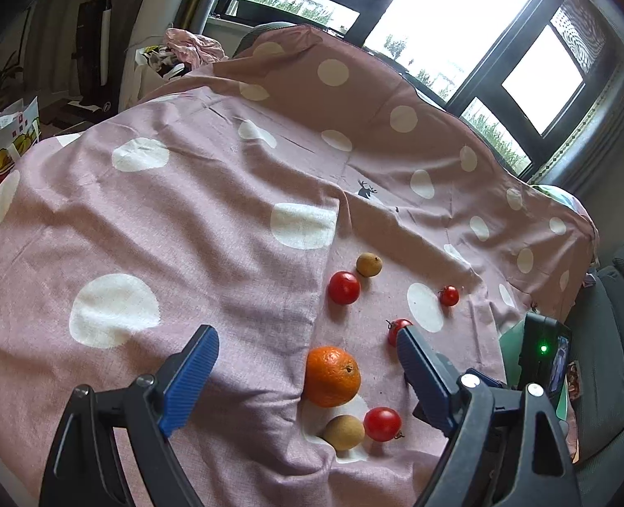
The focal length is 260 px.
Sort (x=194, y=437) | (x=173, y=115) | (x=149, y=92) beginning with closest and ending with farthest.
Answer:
1. (x=194, y=437)
2. (x=173, y=115)
3. (x=149, y=92)

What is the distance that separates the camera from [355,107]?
1.579ft

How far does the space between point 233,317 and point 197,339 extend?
0.072 metres

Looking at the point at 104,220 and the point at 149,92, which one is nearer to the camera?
the point at 104,220

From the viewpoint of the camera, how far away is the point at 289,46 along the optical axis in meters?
0.415

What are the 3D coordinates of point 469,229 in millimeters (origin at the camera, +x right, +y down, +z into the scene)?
(362, -58, 501)

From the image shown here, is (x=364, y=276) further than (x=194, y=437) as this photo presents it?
Yes

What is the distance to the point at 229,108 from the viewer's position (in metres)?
0.356

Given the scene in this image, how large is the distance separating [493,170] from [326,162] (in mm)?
515

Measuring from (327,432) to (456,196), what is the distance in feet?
1.816

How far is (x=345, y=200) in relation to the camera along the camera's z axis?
281 mm

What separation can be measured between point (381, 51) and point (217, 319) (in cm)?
133.1

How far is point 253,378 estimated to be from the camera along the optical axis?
0.409 ft

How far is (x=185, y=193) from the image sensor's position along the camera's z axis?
0.211 meters

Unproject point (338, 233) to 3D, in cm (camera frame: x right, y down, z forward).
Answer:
(2.9, -2.2, 28.0)

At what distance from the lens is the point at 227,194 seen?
234mm

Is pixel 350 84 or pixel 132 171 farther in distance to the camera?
pixel 350 84

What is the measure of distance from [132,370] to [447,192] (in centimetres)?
60.4

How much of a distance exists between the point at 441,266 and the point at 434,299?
5.2 centimetres

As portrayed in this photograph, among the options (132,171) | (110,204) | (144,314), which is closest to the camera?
(144,314)

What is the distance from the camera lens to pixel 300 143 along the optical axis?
0.388 m

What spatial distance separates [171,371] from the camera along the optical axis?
7.3 centimetres

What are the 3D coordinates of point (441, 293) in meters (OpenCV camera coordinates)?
(0.174, 0.053, 0.306)
